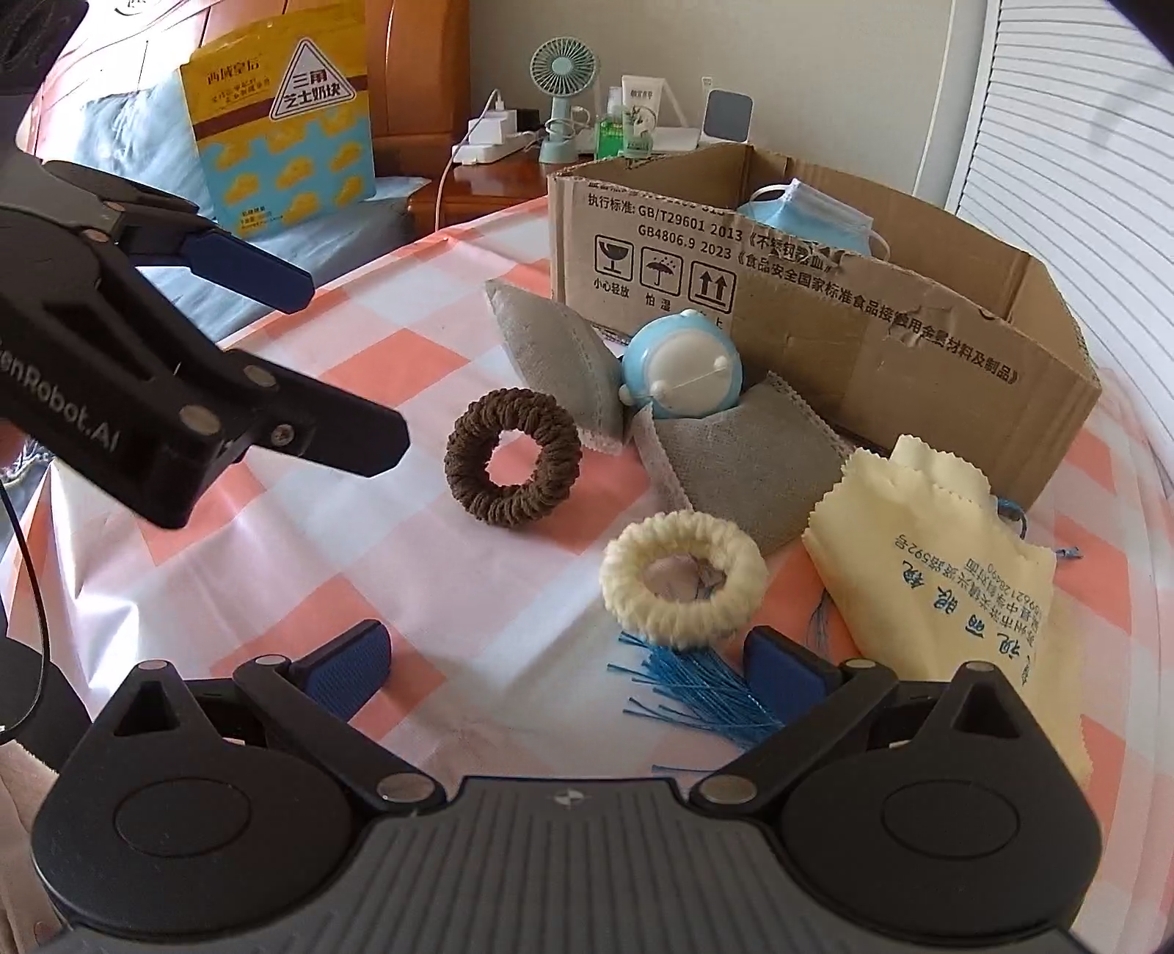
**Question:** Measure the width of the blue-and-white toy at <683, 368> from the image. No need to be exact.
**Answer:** Maybe 4cm.

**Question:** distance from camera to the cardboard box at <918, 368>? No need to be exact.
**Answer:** Depth: 17cm.

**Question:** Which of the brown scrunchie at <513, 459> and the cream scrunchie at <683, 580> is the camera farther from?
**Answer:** Probably the brown scrunchie.

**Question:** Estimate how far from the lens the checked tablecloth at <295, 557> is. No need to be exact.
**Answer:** Somewhere near 17cm.

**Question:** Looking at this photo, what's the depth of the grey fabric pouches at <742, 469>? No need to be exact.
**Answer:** Around 18cm.

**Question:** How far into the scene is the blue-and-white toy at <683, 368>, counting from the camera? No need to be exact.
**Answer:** I'd say 18cm.

